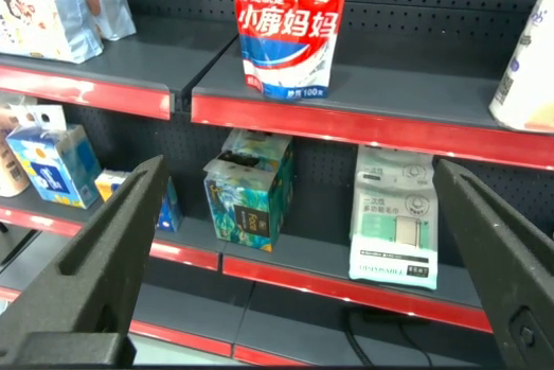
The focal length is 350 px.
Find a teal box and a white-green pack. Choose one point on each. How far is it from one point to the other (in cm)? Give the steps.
Teal box: at (52, 152), depth ≈ 69.8 cm
White-green pack: at (394, 221), depth ≈ 69.9 cm
Offset across the image ≈ 70.2 cm
Depth offset = 69.9 - 69.8 = 0.1 cm
Straight-line distance = sqrt(offset across the image^2 + depth offset^2) = sqrt(70.2^2 + 0.1^2) = 70.2 cm
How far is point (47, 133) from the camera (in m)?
0.715
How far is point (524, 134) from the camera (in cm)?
41.9
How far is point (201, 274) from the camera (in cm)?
104.7
